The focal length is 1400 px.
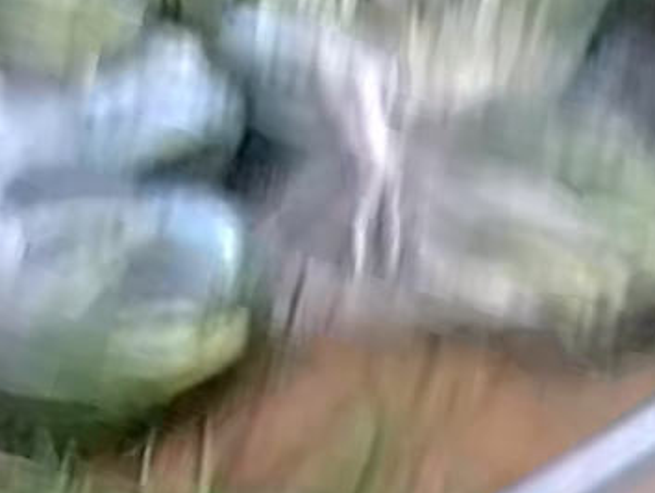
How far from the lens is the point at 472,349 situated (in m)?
1.12

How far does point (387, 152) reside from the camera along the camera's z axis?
3.802 feet

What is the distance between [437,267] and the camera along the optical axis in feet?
3.74

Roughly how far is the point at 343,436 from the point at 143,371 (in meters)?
0.15

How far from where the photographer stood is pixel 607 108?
3.897ft

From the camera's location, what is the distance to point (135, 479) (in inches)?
39.26

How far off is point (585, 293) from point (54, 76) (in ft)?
1.45

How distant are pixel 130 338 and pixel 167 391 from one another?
4.8 centimetres

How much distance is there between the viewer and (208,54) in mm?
1234

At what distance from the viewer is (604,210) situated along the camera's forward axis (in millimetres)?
1116

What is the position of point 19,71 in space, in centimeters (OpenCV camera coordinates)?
(-22.8, -13.0, 109.0)

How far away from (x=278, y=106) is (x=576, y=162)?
252 mm

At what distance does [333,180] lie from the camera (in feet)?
3.81

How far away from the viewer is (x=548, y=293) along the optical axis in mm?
1104

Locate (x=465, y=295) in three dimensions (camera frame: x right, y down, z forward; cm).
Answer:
(11.2, 4.0, 112.9)

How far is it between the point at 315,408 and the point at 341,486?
0.09 m

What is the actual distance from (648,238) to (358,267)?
238 millimetres

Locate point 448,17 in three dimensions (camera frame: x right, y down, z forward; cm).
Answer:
(10.4, -19.5, 120.5)
